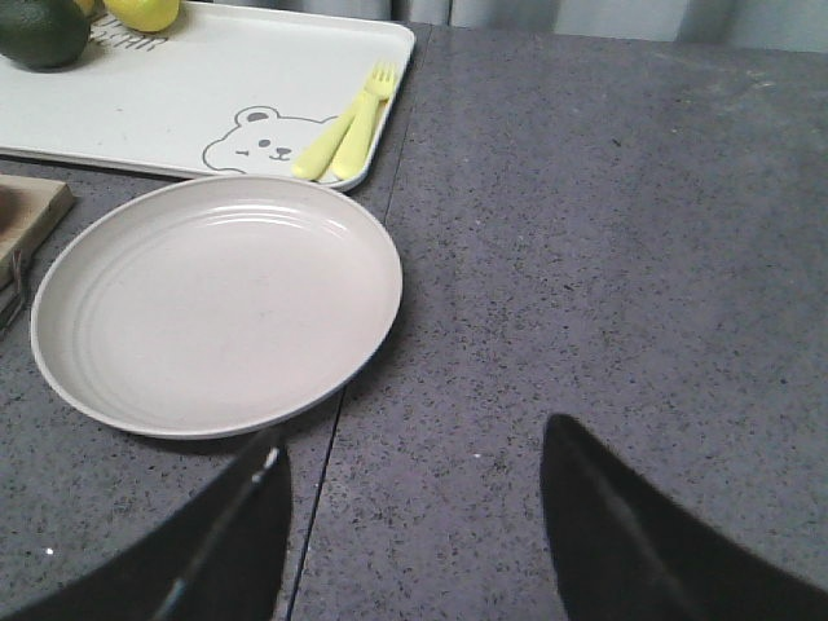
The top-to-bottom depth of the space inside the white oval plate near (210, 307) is 2.5 cm.
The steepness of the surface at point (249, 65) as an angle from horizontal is 0 deg.
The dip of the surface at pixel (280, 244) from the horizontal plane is 3 deg.
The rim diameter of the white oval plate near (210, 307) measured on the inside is 19.4 cm.
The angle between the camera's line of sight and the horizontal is 47 deg.
